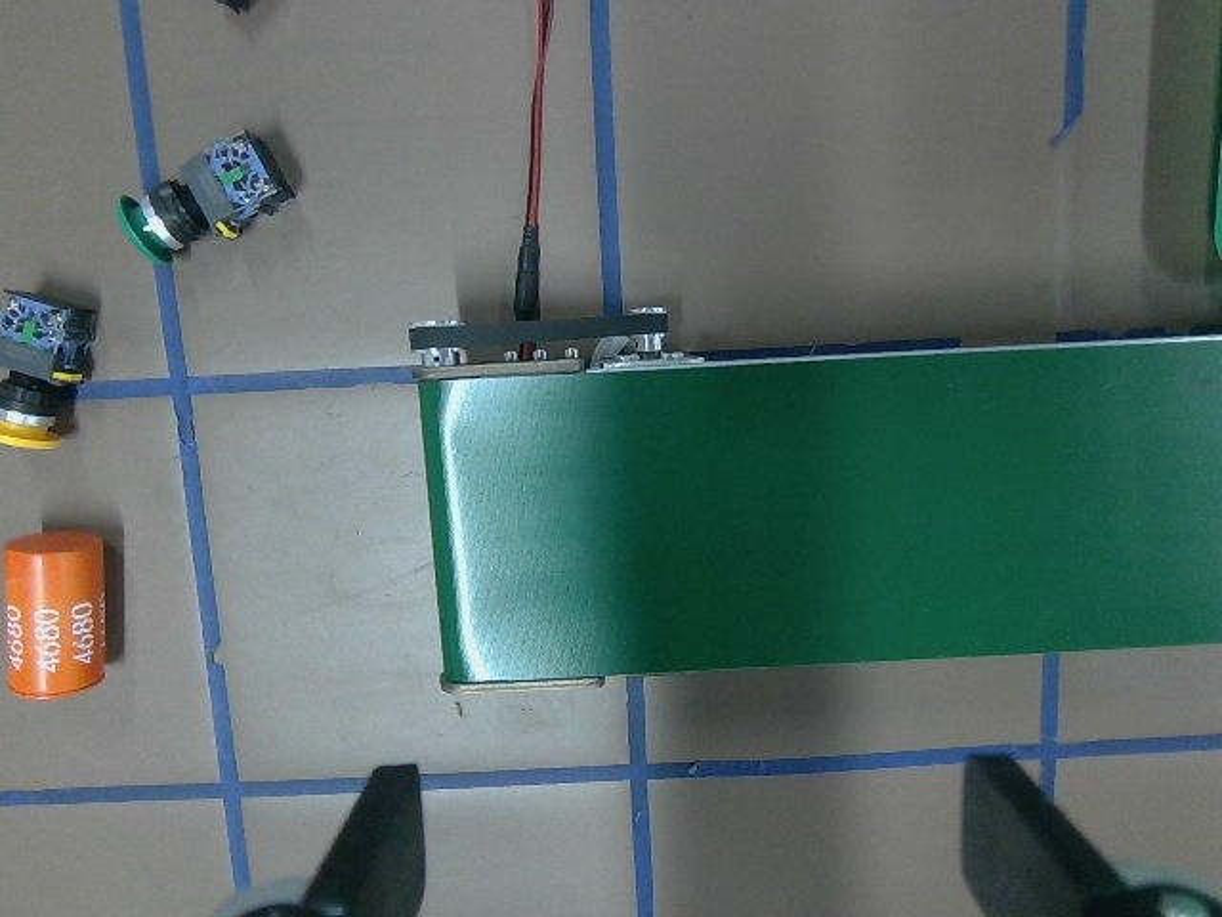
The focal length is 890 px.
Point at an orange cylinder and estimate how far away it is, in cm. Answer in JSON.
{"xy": [52, 568], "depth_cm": 46.3}
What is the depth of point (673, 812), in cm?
52.4
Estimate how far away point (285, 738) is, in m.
0.517
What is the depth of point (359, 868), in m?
0.114
